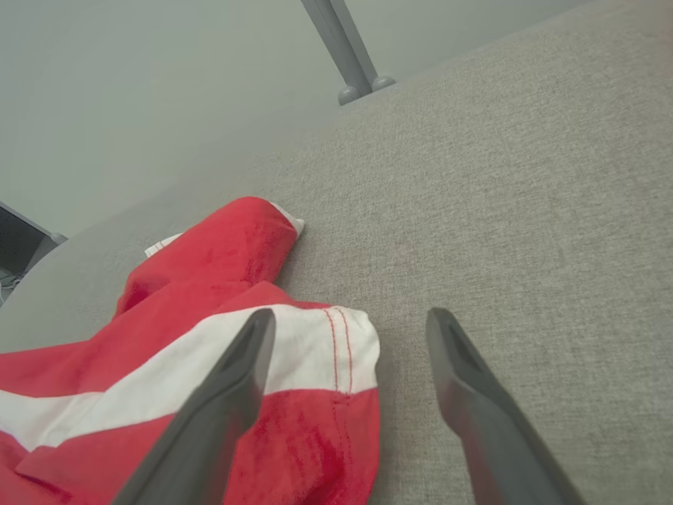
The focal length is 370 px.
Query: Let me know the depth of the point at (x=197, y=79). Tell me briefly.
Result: Looks like 68.1 cm.
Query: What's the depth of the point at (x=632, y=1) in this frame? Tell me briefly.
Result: Close to 24.1 cm.
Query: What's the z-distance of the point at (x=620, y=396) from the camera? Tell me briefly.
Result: That's 11.3 cm.
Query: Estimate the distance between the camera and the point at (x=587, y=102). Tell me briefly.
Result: I'd estimate 19.7 cm.
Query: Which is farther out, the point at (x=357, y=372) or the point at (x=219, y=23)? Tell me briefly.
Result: The more distant is the point at (x=219, y=23).
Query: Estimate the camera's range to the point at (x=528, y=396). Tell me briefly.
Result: Roughly 12.5 cm from the viewpoint.
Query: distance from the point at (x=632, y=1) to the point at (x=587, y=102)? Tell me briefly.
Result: Somewhere around 11.3 cm.
